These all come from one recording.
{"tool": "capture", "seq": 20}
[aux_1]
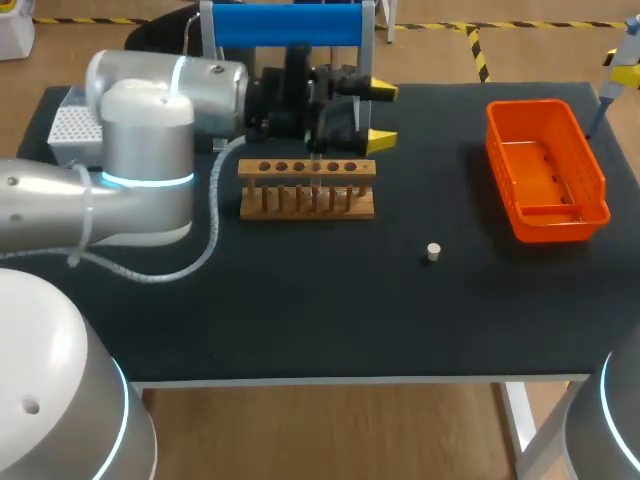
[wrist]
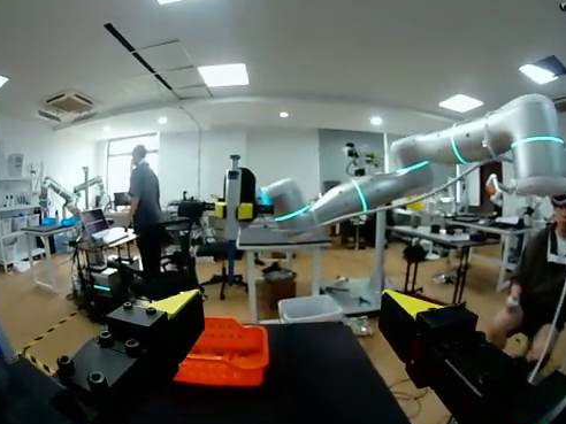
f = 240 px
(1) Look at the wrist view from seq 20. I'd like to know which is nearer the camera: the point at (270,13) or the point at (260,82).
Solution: Between the point at (270,13) and the point at (260,82), the lens is nearest to the point at (270,13).
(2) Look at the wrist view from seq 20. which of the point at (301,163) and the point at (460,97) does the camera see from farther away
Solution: Checking the point at (301,163) against the point at (460,97), the farther from the camera turns out to be the point at (301,163).
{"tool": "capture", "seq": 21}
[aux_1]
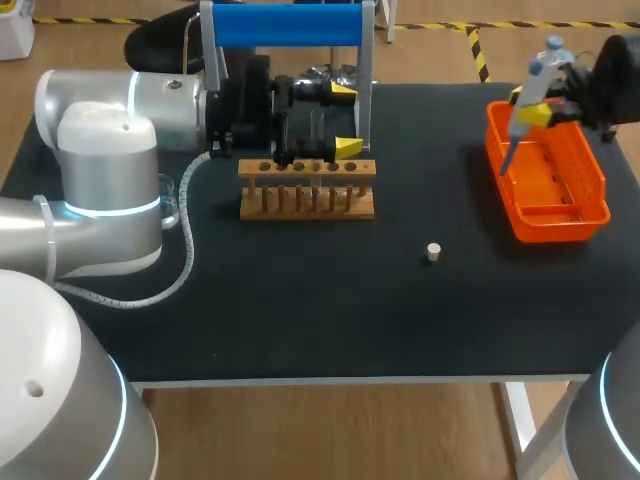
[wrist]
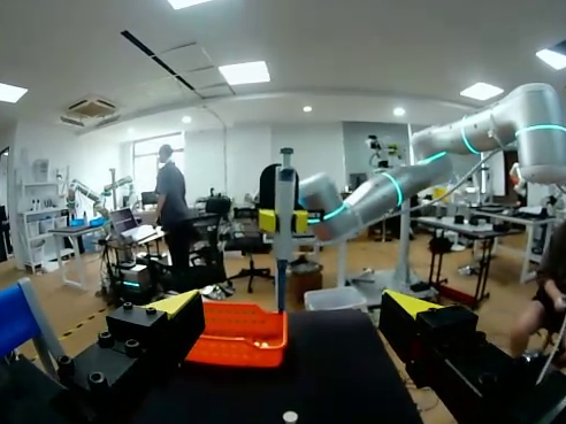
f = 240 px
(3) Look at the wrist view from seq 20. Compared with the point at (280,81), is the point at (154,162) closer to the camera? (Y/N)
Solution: N
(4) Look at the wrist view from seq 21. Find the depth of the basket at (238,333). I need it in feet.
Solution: The depth of the basket at (238,333) is 1.9ft.
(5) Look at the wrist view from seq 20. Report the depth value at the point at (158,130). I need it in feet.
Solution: The point at (158,130) is at a depth of 15.4ft.
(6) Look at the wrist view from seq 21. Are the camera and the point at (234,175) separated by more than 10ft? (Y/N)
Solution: Y
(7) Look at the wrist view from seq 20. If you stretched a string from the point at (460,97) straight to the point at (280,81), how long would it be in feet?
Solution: The distance from the point at (460,97) to the point at (280,81) is 9.3ft.
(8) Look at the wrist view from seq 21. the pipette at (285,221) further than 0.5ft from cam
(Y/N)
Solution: Y
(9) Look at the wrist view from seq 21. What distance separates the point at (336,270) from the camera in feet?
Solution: Measured from the camera, the point at (336,270) is 10.0ft away.
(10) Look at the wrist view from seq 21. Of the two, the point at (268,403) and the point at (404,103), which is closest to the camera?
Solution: Between the point at (404,103) and the point at (268,403), the nearer to the camera turns out to be the point at (268,403).
